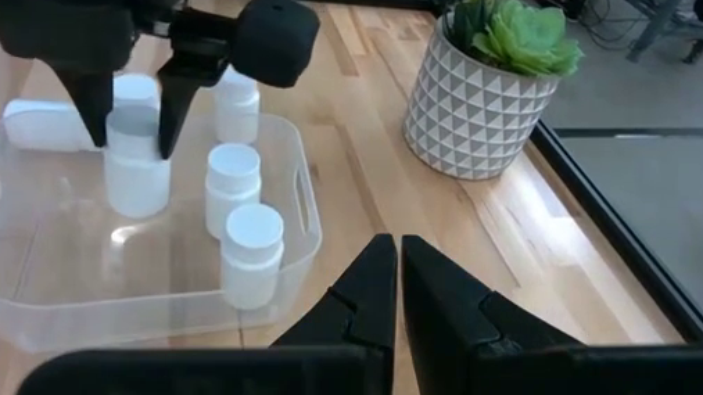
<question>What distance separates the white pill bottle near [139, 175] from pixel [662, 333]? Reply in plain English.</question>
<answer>The real-world distance between the white pill bottle near [139, 175] and pixel [662, 333] is approximately 17.0 inches.</answer>
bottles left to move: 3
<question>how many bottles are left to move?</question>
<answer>there are 3 bottles left to move.</answer>
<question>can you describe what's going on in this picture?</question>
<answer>a black gripper is holding a white bottle over a clear plastic bin with more white bottles in it. the bin sits on a wooden tabletop near a potted succulent. another pair of black gripper fingers points in from the bottom of the view.</answer>
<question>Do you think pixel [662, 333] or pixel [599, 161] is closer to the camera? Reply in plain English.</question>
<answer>Comparing pixel [662, 333] and pixel [599, 161], the smaller distance from the camera belongs to pixel [662, 333].</answer>
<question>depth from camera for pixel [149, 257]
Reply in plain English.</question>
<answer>Seen from the camera, pixel [149, 257] lies at a depth of 13.3 inches.</answer>
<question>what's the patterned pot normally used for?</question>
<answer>holding a plant</answer>
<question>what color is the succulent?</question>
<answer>green</answer>
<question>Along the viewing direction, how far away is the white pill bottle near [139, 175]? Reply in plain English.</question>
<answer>By my estimate, the white pill bottle near [139, 175] is 11.6 inches from the camera.</answer>
